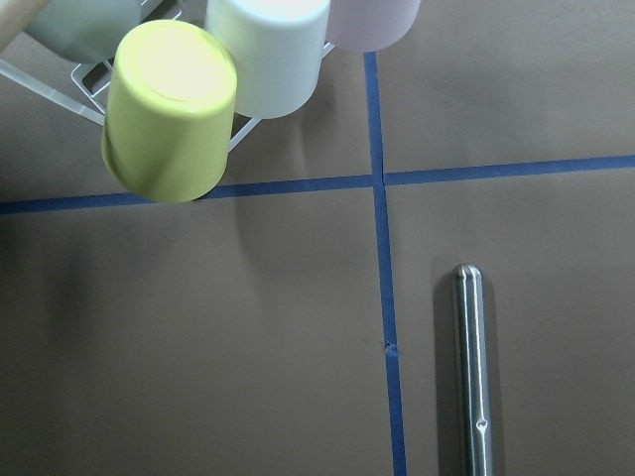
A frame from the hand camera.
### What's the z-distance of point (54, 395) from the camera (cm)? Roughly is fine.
Around 37 centimetres

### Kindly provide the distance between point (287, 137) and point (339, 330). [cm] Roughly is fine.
Around 16 centimetres

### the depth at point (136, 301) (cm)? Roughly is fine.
Around 37 centimetres

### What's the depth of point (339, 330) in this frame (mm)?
Around 366 millimetres

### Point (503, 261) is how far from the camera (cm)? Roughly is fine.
Around 36 centimetres

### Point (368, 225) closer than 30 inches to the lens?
Yes

